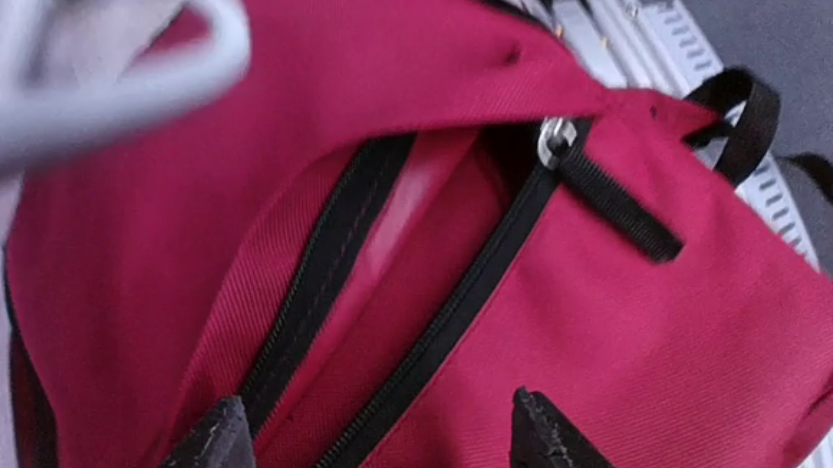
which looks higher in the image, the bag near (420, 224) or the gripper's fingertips The bag near (420, 224)
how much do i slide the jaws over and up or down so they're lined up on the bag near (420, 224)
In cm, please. Right: 1.3 cm / up: 0.5 cm
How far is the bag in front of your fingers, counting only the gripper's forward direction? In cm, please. 6.7 cm
